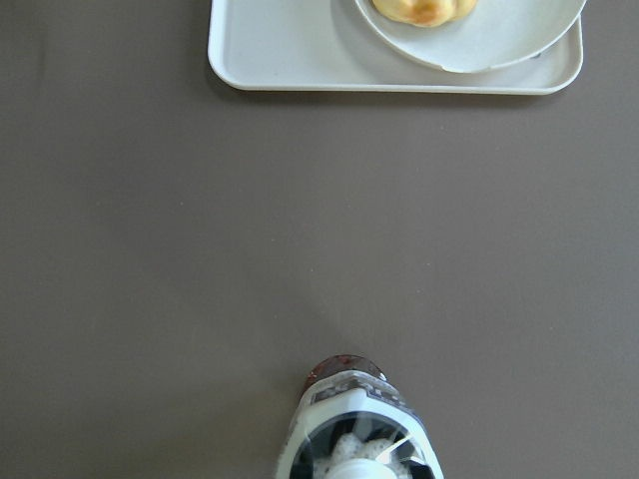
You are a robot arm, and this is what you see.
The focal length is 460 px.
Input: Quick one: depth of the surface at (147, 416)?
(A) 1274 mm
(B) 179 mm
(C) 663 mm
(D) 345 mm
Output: D
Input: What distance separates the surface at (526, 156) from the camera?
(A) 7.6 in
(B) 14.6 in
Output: B
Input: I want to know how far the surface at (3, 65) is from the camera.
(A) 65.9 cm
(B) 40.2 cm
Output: B
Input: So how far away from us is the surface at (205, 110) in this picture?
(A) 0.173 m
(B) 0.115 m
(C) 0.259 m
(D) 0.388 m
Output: D
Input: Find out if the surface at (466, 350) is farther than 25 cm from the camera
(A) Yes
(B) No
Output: A
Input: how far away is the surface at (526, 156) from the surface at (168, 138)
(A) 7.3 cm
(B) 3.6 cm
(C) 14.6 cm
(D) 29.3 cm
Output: D
